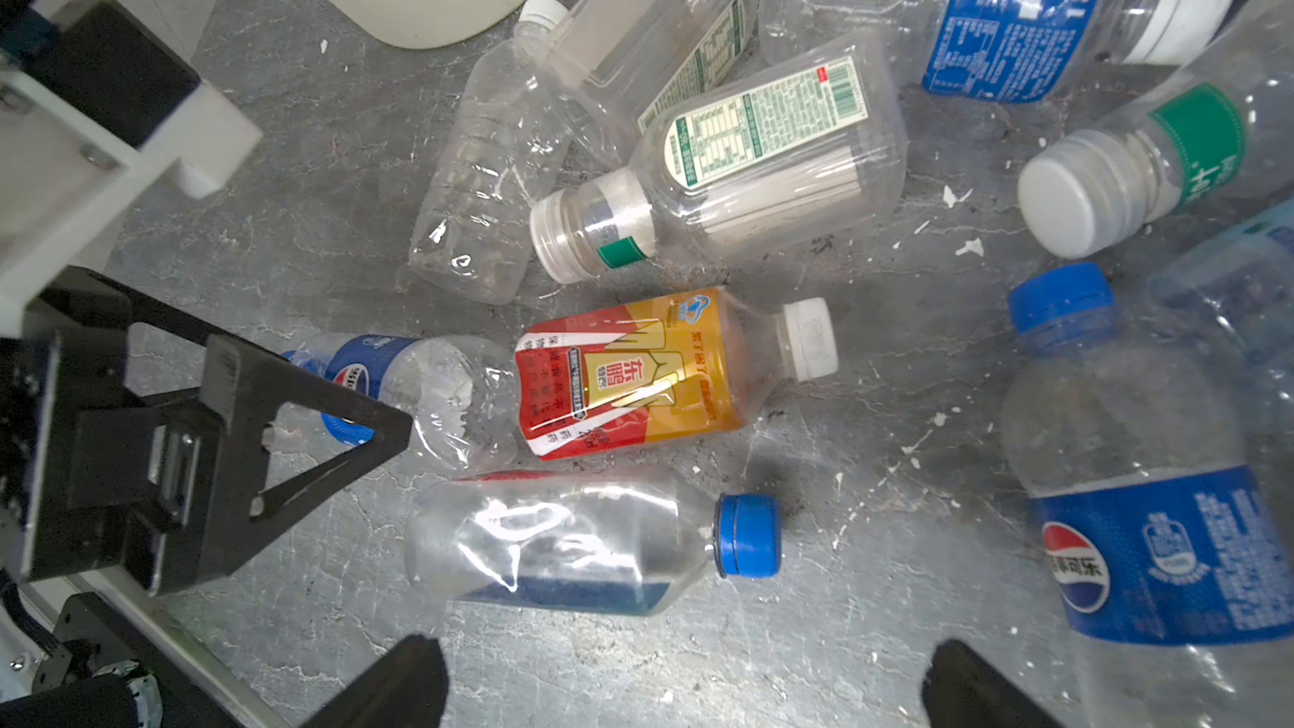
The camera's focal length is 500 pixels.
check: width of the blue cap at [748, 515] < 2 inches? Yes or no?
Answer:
yes
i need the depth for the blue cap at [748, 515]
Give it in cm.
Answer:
The depth is 19.2 centimetres.
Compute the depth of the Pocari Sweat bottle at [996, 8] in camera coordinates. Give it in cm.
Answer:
The depth is 17.9 centimetres.
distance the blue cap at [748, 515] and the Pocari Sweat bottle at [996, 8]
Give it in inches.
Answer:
Estimated: 7.7 inches.
